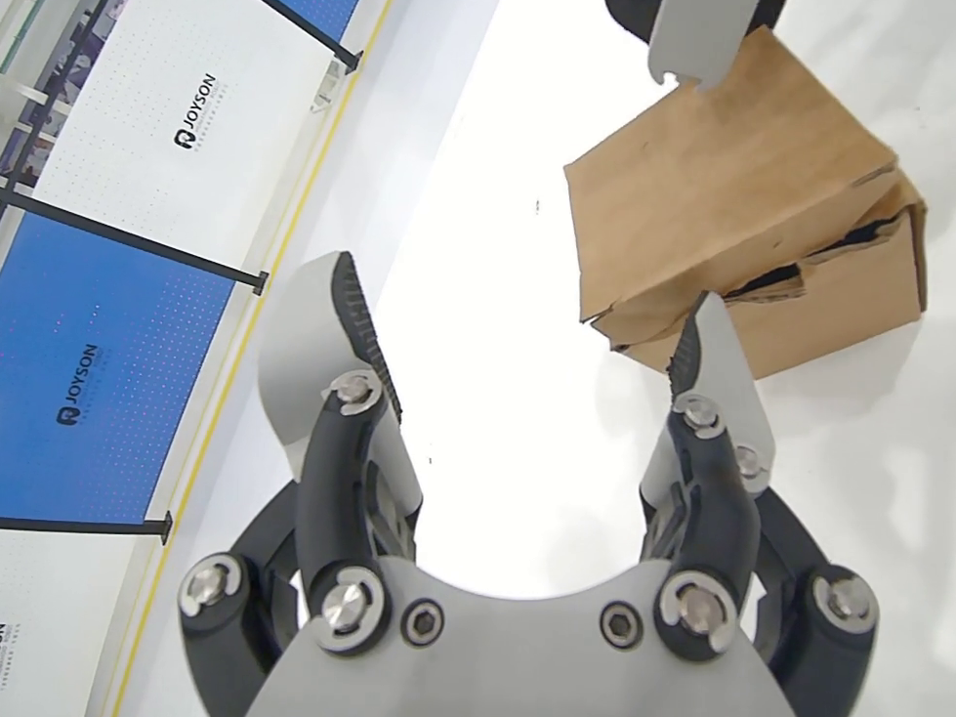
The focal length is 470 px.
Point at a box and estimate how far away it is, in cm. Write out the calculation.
Pixel: (752, 190)
Edges: (609, 338), (880, 142)
Span in the image = √((880 − 609)² + (338 − 142)²) = 334 px
Physical span ≈ 8.1 cm
Depth = focal length × physical span ÷ span in the image = 470 × 8.1 ÷ 334 = 11.4 cm
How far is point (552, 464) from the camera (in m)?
0.238
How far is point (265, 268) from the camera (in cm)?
259.6
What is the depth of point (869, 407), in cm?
15.9
